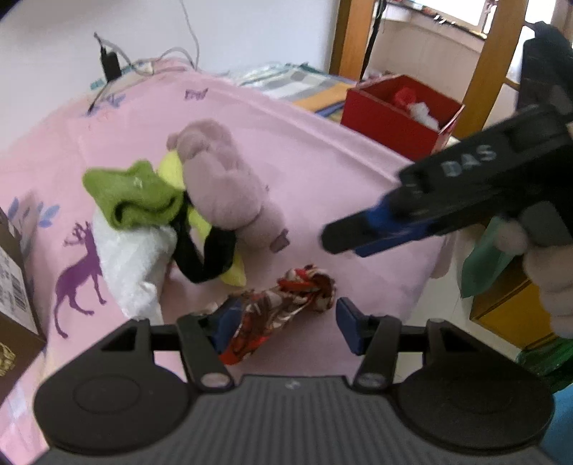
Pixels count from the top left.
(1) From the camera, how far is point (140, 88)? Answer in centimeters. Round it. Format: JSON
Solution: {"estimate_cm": 42}
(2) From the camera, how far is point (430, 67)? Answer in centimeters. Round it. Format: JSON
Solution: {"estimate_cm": 168}
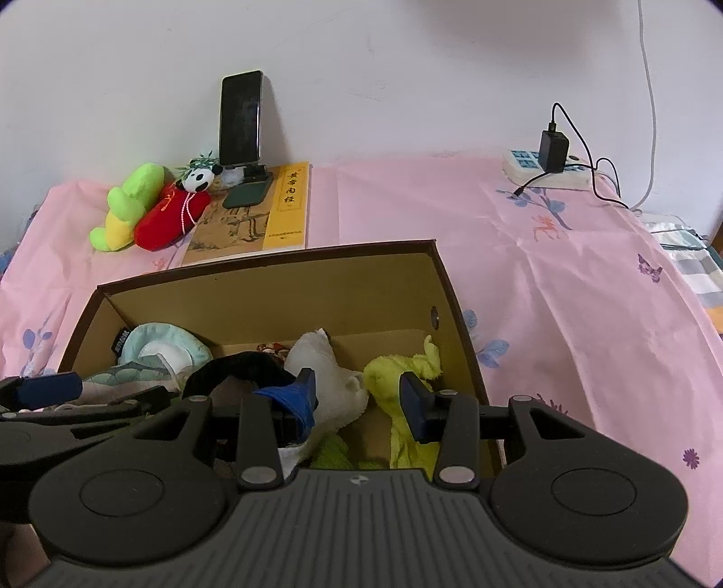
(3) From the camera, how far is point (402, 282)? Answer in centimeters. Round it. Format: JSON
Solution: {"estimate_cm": 28}
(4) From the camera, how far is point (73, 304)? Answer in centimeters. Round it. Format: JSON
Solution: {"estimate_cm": 38}
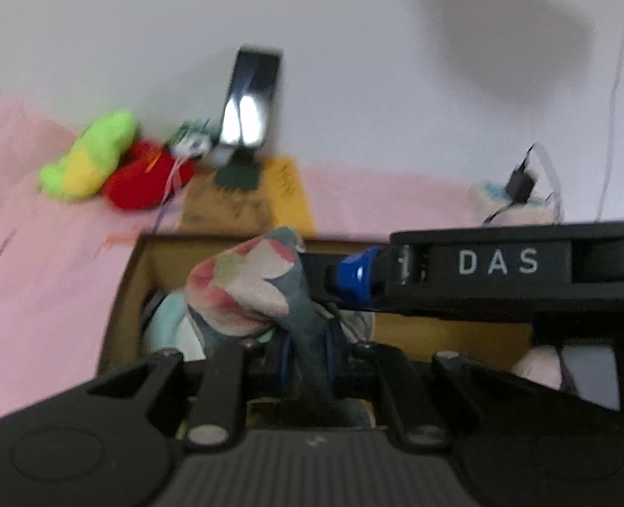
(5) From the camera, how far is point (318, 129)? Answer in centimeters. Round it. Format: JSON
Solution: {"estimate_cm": 62}
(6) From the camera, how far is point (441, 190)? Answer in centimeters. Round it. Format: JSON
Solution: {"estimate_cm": 67}
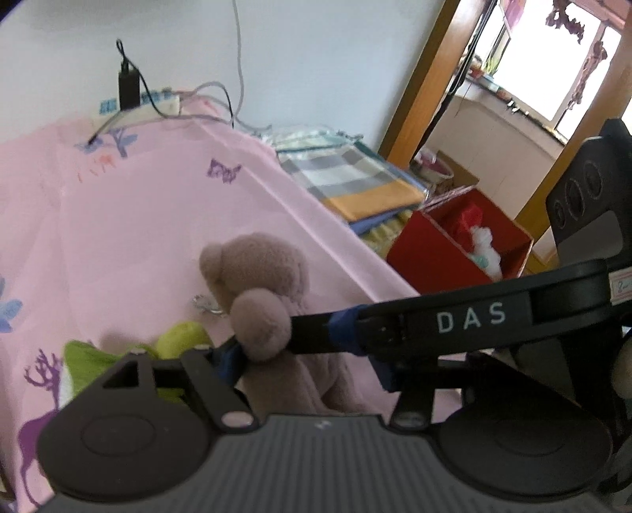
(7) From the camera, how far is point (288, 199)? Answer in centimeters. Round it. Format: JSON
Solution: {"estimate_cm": 34}
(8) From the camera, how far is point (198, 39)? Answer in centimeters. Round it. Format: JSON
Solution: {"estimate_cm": 43}
